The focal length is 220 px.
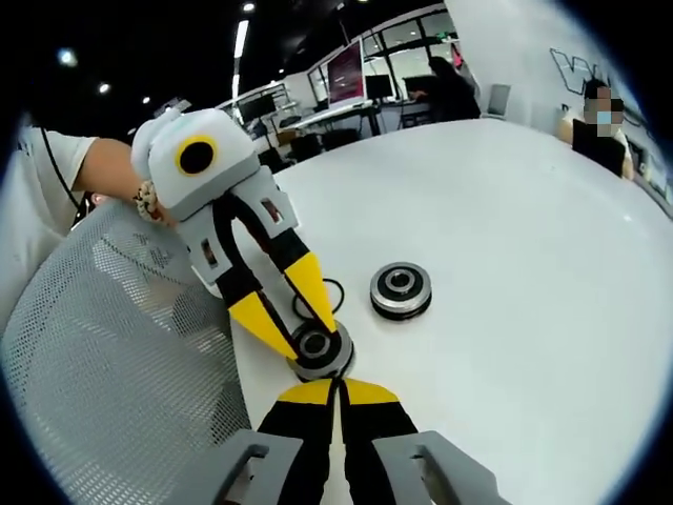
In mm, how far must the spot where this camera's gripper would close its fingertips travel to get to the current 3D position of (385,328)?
39

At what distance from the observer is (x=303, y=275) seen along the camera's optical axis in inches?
5.17

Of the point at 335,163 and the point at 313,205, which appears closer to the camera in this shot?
the point at 313,205

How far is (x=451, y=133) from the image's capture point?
0.50 m

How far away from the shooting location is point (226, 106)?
12.829ft

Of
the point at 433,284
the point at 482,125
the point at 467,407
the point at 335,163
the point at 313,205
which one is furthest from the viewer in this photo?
the point at 482,125

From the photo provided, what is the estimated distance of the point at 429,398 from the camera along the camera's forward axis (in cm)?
10.2

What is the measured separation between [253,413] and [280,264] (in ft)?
0.34

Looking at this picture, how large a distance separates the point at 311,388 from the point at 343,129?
8.865 ft

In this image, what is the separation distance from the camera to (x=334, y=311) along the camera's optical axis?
0.16 metres

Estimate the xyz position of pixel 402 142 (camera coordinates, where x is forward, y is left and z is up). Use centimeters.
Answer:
(47.7, -16.0, 31.8)

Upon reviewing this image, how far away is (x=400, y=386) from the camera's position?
0.369ft

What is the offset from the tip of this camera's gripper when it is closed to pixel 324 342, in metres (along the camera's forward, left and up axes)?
(0.001, 0.012, 0.018)

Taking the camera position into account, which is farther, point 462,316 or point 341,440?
point 462,316

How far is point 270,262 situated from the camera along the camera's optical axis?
0.772ft

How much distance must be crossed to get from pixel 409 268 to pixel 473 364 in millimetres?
78

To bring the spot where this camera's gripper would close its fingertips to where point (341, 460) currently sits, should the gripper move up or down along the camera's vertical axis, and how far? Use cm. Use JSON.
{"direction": "down", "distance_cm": 4.2}

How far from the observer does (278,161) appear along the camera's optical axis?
11.244 feet

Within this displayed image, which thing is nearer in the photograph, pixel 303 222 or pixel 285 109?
pixel 303 222

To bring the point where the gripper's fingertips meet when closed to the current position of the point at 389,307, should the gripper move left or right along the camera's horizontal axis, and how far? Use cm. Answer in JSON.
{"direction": "right", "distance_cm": 2.8}

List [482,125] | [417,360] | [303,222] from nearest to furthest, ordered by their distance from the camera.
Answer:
[417,360]
[303,222]
[482,125]

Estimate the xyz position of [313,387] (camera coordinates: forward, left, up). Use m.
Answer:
(0.090, 0.011, -0.053)

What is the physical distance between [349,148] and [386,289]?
50.8 centimetres

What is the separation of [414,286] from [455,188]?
196 mm

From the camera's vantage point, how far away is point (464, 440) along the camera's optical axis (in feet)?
0.25

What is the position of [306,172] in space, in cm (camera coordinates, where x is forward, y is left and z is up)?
(45.5, 7.1, 21.5)

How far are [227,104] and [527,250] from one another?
6.27 meters
